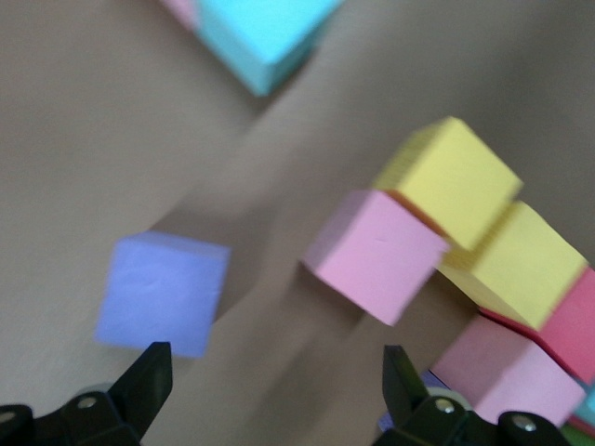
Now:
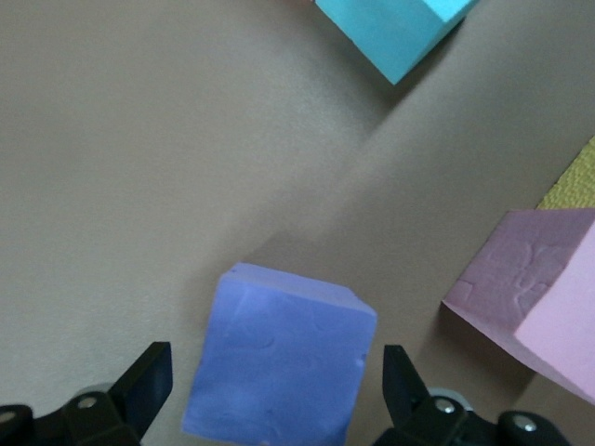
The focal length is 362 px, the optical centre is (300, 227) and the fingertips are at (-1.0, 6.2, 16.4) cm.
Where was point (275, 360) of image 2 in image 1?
[157, 292]
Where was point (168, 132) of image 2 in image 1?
[87, 131]
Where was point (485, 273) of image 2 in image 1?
[324, 236]
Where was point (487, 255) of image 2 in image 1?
[329, 223]
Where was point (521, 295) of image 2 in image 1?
[331, 248]
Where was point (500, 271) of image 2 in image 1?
[331, 234]
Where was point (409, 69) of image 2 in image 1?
[268, 86]
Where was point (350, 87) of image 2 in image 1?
[226, 98]
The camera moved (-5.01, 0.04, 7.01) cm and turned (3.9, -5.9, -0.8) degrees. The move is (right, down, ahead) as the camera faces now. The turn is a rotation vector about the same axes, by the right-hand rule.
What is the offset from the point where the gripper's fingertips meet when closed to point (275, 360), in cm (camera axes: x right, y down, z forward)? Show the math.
Same point in image 1: (157, 292)
Lens distortion: small
Without the rotation = (157, 292) rotated by (-3.9, 5.9, 0.8) degrees = (196, 313)
Disparity in x = 196 - 275 = -79 px
Pixels from centre = 196 - 300 = -104 px
Depth = (focal length × move right - pixels from centre × move ahead) / disparity = (362 × (-5.01) - (-104) × 7.01) / (-79) = (-1813.62 - (-729.04)) / (-79) = -1084.58 / (-79) = 13.7 cm
Right of the camera = (x - centre x) × depth / focal length = (275 - 300) × 13.7 / 362 = -0.9 cm
Down from the camera = (y - centre y) × depth / focal length = (360 - 227) × 13.7 / 362 = 5.0 cm
From the fingertips = (right, down, depth) - fingertips = (-0.9, 5.0, 13.7) - (-1.0, 6.2, 16.4) = (0.1, -1.2, -2.7) cm
Between the fingers? maybe
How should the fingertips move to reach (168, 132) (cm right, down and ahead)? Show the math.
Same point in image 1: (87, 131)
Lens distortion: small, but the parallax is too slight for a reliable depth
Depth ≈ 18.6 cm
Right of the camera = (x - centre x) × depth / focal length = (168 - 300) × 18.6 / 362 = -6.8 cm
Down from the camera = (y - centre y) × depth / focal length = (132 - 227) × 18.6 / 362 = -4.9 cm
From the fingertips = (right, down, depth) - fingertips = (-6.8, -4.9, 18.6) - (-1.0, 6.2, 16.4) = (-5.8, -11.1, 2.2) cm
Between the fingers? no
